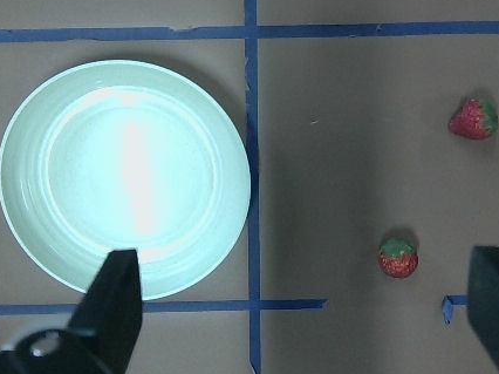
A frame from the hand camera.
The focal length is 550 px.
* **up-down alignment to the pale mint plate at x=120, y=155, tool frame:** down 4.0 centimetres
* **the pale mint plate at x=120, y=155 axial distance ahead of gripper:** 27.9 centimetres
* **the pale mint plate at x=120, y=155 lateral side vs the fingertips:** left
